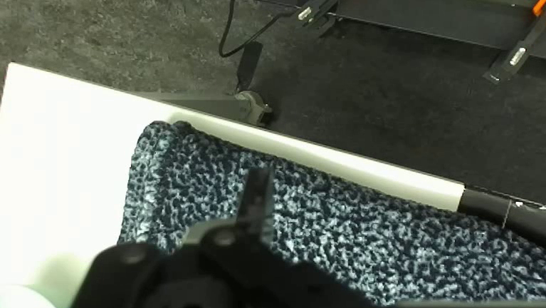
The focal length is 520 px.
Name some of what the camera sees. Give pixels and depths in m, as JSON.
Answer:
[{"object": "blanket", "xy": [350, 240], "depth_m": 0.552}]

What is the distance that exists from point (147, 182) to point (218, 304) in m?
0.510

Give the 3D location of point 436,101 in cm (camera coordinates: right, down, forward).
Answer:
(43.8, -14.0, 136.4)

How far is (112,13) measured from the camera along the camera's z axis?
1667 mm

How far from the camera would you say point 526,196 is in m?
1.321

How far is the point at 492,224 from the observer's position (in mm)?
530

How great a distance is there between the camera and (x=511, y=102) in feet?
4.286

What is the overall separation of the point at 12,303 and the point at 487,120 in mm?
1124

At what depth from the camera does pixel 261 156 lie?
23.86 inches

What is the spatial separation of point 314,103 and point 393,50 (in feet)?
0.863

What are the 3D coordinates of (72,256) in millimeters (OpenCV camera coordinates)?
(-268, 136, 736)

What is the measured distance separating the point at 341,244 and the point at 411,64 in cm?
93.6

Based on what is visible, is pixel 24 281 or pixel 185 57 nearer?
pixel 24 281

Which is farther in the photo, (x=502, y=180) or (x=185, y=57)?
(x=185, y=57)

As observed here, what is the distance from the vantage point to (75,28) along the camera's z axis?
5.624ft

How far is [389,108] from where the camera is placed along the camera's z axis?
1.406m

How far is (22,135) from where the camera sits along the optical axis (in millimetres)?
734

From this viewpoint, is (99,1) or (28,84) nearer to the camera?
(28,84)
